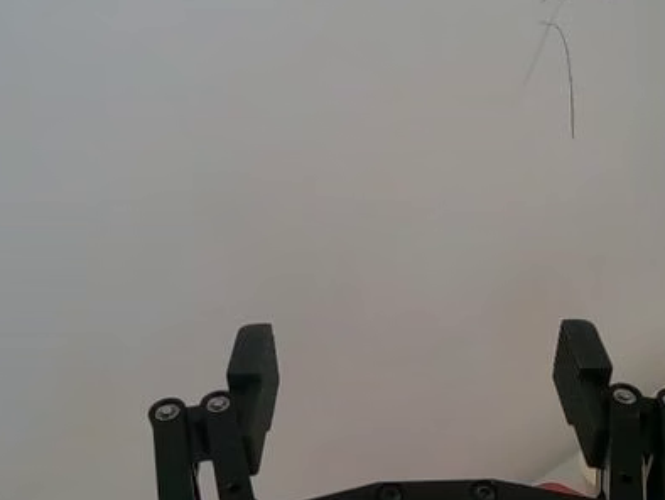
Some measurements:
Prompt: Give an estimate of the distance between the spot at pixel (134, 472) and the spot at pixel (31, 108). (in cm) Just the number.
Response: 23.4

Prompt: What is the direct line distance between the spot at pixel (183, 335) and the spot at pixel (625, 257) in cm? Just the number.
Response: 46.1

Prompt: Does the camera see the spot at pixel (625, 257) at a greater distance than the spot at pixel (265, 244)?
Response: yes

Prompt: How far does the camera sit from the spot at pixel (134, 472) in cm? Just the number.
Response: 44.7

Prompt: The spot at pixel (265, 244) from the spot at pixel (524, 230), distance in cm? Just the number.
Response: 25.3

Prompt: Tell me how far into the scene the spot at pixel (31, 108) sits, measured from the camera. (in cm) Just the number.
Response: 41.0

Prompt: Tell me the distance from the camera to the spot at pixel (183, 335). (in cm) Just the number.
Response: 45.8

